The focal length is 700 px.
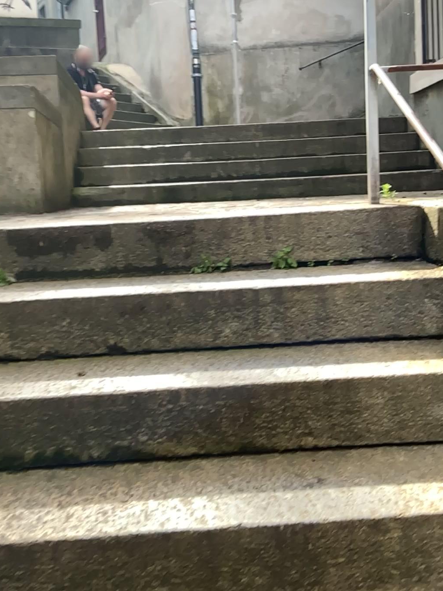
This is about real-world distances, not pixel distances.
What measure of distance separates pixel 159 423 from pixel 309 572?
463 mm

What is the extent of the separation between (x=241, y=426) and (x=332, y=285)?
0.50 m

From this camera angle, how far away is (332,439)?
5.30 feet

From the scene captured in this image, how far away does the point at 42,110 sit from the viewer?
3688mm

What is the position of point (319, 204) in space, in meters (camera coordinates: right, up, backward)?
(0.32, 0.30, -2.25)

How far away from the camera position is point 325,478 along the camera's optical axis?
1.47 m

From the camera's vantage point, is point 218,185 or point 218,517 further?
point 218,185

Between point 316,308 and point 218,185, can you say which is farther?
point 218,185

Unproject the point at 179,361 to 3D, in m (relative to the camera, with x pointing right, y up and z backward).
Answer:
(-0.11, -0.17, -1.79)

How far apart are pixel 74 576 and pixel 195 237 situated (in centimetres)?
111

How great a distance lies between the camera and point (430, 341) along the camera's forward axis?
6.07ft

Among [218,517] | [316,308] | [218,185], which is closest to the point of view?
[218,517]

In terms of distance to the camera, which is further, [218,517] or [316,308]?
[316,308]

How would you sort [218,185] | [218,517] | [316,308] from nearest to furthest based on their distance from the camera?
[218,517]
[316,308]
[218,185]

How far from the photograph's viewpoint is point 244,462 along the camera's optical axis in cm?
156

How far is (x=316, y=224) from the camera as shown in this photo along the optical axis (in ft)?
7.14

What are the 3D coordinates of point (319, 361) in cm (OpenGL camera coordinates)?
(24, -16, -173)

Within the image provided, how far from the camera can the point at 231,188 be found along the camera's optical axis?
4.78 metres

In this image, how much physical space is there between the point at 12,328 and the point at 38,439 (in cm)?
39

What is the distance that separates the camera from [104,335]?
1.89 m

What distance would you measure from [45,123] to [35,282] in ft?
6.05

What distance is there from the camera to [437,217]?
2.16m

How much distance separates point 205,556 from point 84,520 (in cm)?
24
